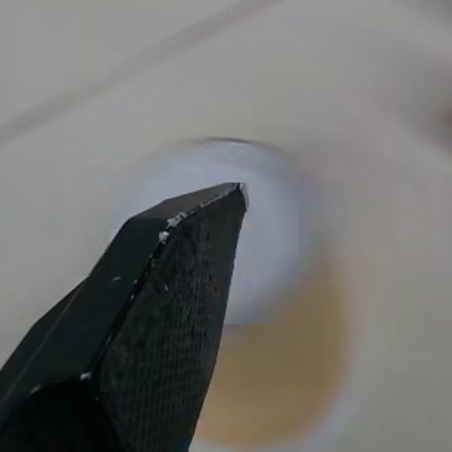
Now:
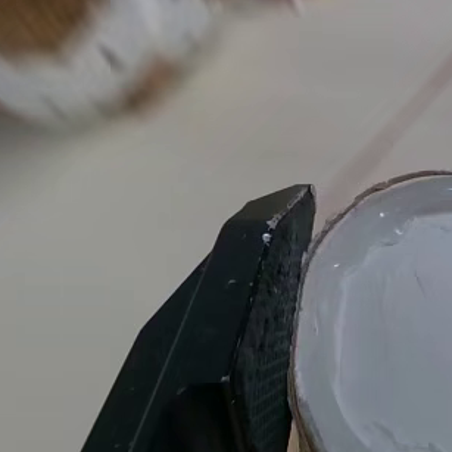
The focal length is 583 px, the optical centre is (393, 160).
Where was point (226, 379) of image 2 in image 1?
on the gripper
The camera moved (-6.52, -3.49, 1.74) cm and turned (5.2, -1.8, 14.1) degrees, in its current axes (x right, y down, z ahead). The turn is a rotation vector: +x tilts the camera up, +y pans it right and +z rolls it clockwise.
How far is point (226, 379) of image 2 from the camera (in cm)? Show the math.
Match in image 1: it moves with the camera, so can't triangulate
Depth by eye ≈ 5.8 cm
